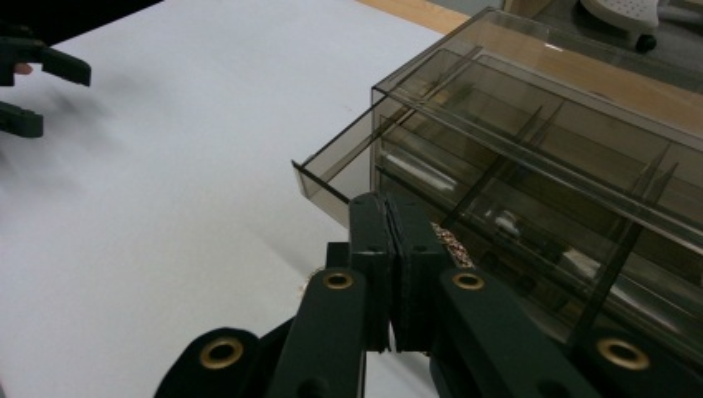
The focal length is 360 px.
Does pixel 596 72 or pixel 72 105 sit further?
pixel 72 105

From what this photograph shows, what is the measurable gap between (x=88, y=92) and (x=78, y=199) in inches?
6.43

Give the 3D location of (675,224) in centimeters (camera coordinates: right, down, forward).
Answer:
(13.4, 1.1, 14.7)

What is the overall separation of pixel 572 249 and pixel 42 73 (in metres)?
0.563

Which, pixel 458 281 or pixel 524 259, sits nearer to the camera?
pixel 458 281

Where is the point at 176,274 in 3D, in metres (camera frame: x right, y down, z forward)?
(-0.126, 0.055, 0.259)

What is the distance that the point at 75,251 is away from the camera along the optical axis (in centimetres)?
27.4

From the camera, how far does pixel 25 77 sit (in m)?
0.421

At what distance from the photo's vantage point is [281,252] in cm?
26.6

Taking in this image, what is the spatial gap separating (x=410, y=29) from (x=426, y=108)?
0.980 feet

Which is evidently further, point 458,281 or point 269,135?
point 269,135

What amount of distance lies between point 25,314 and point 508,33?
1.310 ft

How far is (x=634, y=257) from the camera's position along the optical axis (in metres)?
0.170

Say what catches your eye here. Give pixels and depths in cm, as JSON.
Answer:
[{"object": "box", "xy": [531, 156], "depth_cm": 17.4}]

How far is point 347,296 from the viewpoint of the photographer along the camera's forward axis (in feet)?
0.215

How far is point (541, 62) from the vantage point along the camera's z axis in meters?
0.268

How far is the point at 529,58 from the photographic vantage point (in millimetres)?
272

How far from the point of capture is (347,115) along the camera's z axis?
1.166ft
